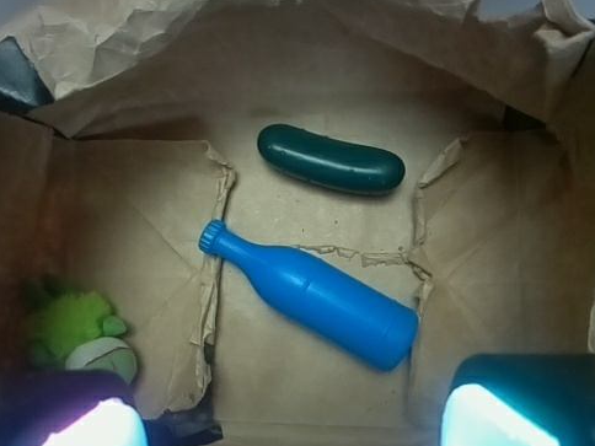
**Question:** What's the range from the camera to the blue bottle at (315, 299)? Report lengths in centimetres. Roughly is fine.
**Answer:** Roughly 18 cm.

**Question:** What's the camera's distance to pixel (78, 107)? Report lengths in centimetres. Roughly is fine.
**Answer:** Roughly 19 cm.

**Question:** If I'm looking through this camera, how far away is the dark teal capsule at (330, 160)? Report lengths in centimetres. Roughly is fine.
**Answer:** Roughly 20 cm.

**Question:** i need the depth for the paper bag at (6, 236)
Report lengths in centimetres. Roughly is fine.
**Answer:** Roughly 18 cm.

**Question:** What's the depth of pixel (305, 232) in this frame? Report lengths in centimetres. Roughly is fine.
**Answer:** Roughly 21 cm.

